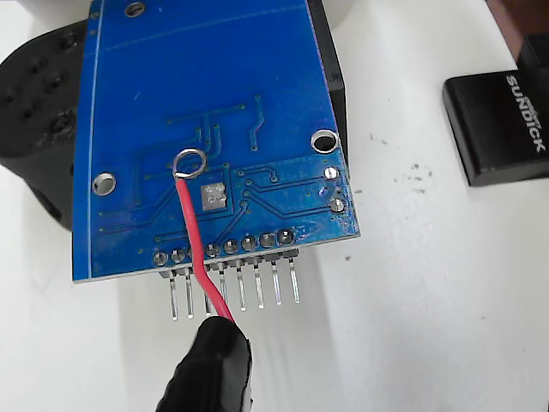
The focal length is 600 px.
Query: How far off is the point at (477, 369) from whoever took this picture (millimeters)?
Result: 214 mm
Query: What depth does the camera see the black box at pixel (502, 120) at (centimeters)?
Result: 24.8 cm
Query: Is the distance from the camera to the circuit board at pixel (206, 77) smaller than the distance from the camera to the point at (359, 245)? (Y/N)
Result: Y
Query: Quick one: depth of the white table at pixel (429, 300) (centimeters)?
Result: 22.8 cm
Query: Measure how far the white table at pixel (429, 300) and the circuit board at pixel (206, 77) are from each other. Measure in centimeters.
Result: 12.1 cm
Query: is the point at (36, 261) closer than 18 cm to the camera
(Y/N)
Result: N
